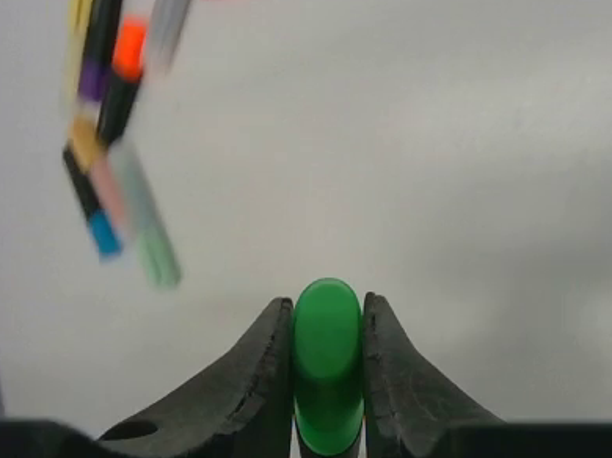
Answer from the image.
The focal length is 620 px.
The depth at the spot at (595, 195) is 10.0 in.
In the depth comparison of the spot at (209, 13) and the spot at (68, 344), the closer one is the spot at (209, 13).
The z-distance from the camera to the spot at (609, 364) is 10.2 in.
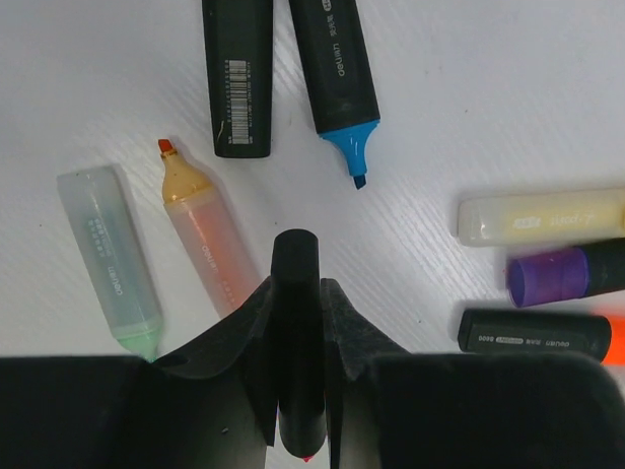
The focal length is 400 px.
The depth at the spot at (260, 407) is 3.2 in.
The z-distance from the camera to the spot at (565, 68) is 6.7 in.
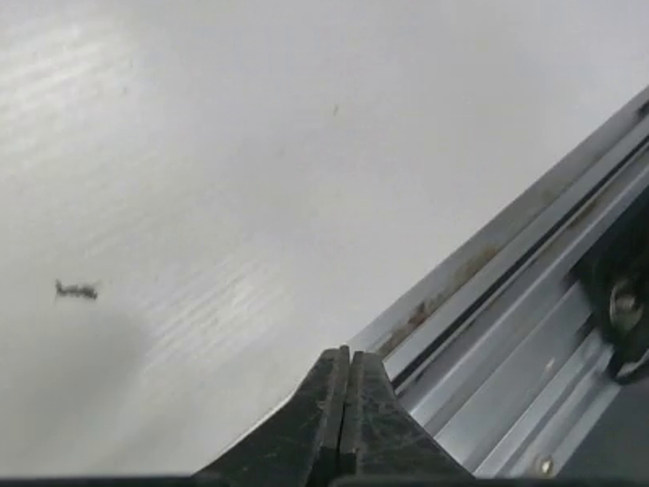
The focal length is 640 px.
The depth at the spot at (29, 432) is 7.1 in.
The z-distance from the camera to the spot at (301, 16) is 9.5 in.
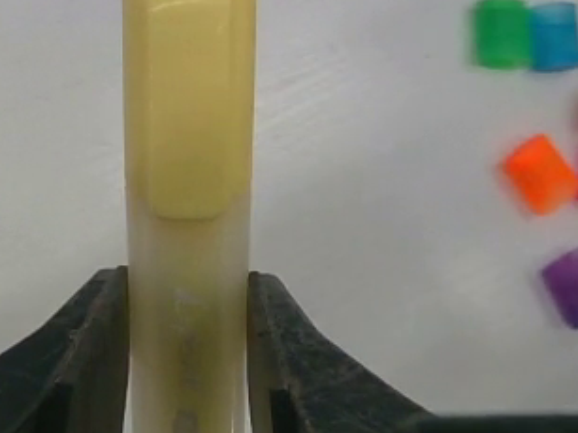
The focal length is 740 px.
The depth at the spot at (140, 198) is 5.1 in.
The z-distance from the camera to the spot at (383, 373) is 12.6 in.
